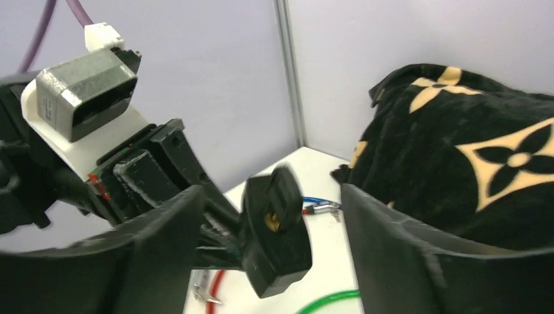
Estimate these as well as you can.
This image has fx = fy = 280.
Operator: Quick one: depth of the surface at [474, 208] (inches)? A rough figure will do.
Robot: 17
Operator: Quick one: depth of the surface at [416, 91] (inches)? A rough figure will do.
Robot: 22
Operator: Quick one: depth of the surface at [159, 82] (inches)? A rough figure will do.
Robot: 27
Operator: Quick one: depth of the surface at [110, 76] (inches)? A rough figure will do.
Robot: 6
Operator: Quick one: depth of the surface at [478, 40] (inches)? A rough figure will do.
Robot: 21
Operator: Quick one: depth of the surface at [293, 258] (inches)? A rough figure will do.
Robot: 6
